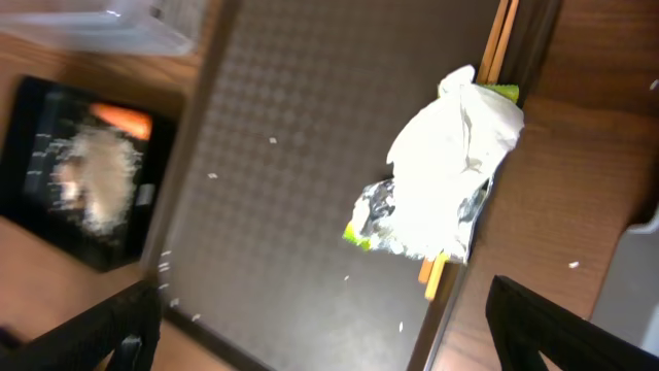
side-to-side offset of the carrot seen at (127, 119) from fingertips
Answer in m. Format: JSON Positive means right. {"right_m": -0.219}
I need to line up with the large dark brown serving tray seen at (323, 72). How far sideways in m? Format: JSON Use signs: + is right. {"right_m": -0.004}
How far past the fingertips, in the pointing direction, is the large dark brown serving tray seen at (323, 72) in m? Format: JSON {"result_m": 0.250}
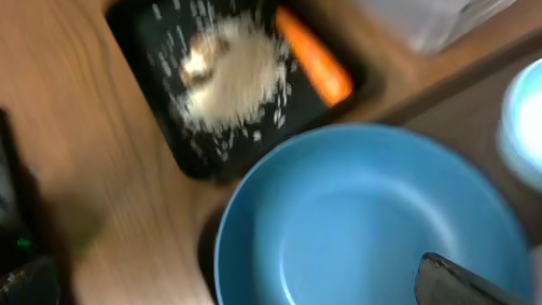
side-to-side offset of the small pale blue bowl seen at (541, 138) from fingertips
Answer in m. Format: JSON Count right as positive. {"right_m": 0.246}
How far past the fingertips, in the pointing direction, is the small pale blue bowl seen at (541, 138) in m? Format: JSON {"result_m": 0.193}
